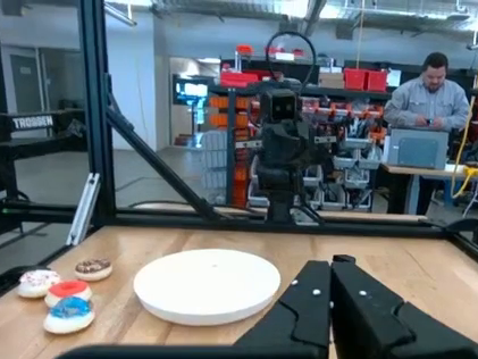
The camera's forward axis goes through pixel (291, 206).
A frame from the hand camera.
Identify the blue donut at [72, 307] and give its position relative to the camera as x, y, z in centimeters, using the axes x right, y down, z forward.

[-25.1, 11.6, 41.5]

